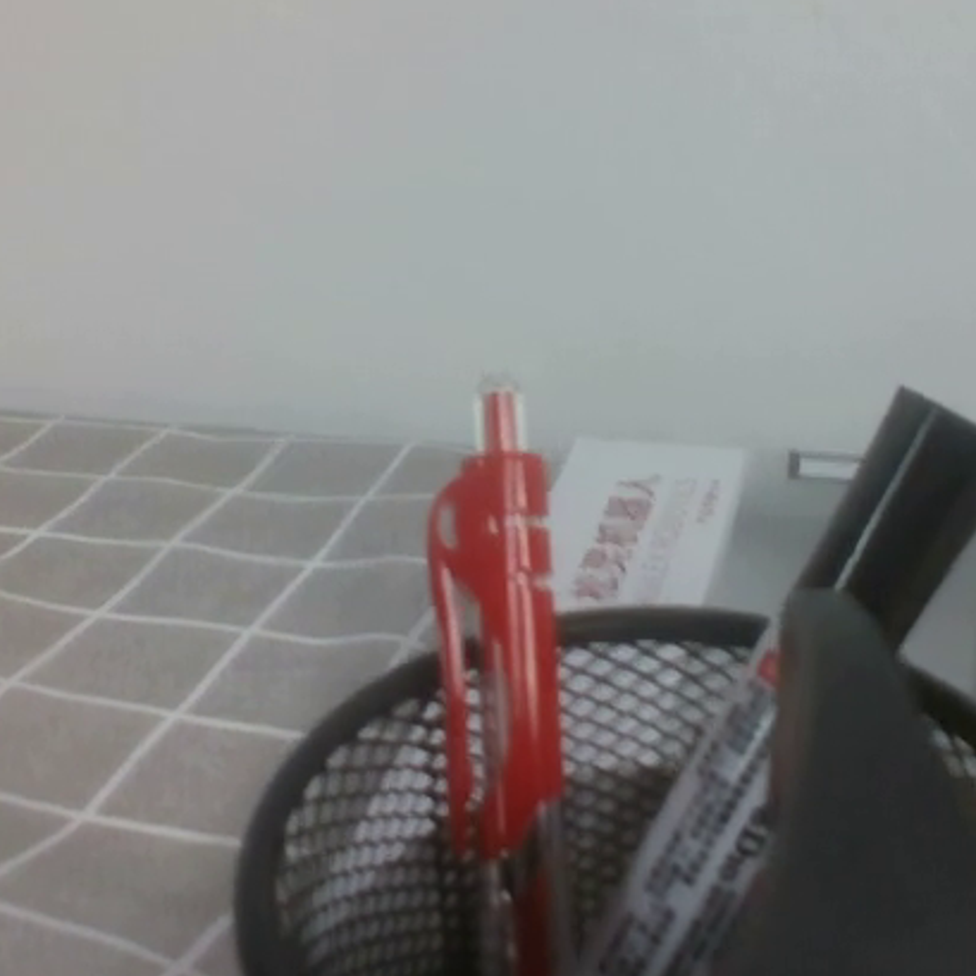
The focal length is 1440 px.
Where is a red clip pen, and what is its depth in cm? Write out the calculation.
Position in the image: (488, 533)
Opposite edges: (443, 691), (558, 684)
Size in the image = √((558 − 443)² + (691 − 684)²) = 115 px
Real size ≈ 1.5 cm
Distance from the camera = focal length × real size / size in the image = 1440 × 1.5 / 115 = 18.8 cm
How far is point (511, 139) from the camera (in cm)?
45.8
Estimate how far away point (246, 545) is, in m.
0.44
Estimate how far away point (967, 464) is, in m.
0.17
